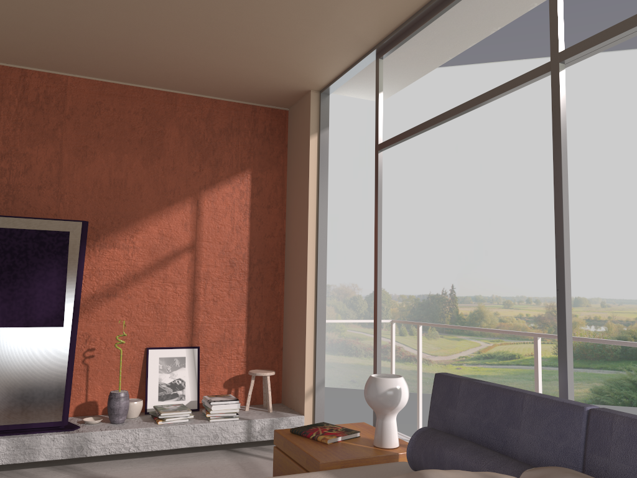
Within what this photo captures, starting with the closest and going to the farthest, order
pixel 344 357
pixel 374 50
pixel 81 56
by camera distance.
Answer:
pixel 374 50 → pixel 81 56 → pixel 344 357

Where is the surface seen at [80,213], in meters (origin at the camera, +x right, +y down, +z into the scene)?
(-2.02, -0.22, 4.69)

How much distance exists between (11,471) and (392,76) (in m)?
4.24

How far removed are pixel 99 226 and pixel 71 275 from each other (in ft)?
2.07

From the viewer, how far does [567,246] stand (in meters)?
2.43

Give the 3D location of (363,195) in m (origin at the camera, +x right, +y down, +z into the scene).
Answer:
(1.82, -1.77, 22.23)

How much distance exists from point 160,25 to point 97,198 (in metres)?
1.66

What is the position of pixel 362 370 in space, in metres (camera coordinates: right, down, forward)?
(1.74, 5.14, 21.53)

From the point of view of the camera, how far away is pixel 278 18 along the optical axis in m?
3.73

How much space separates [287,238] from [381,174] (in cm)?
158

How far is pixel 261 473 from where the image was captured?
4.02 meters

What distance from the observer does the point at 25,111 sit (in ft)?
15.1

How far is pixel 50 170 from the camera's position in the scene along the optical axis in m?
4.63

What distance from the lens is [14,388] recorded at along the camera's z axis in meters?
3.98

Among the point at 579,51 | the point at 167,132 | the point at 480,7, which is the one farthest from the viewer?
the point at 167,132

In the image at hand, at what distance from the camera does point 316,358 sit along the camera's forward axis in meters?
4.79

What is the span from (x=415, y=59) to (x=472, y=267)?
57.0ft

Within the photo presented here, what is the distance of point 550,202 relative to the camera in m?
20.3

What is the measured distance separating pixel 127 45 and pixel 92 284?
197 centimetres

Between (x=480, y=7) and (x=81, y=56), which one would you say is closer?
(x=480, y=7)

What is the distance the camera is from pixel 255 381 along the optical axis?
5177mm

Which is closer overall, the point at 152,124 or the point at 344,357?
the point at 152,124

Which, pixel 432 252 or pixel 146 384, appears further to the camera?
pixel 432 252
